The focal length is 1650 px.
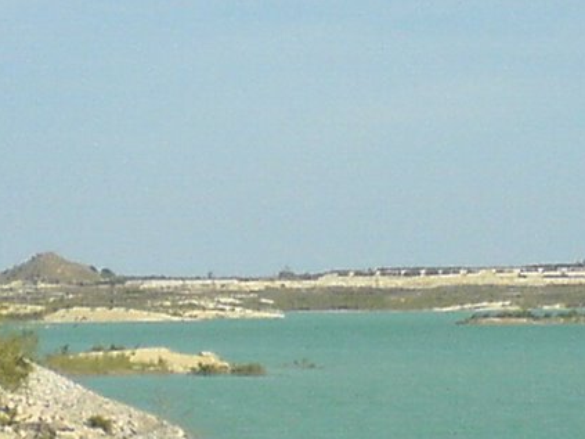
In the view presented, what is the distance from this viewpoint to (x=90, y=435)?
32625 mm

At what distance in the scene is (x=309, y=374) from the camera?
63116 mm

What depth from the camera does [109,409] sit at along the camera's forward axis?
36.5 metres

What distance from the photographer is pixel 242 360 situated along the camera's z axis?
72.3m

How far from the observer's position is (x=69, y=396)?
3613 cm

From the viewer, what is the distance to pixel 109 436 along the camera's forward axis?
33.2 metres

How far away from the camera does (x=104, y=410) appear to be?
36015 millimetres
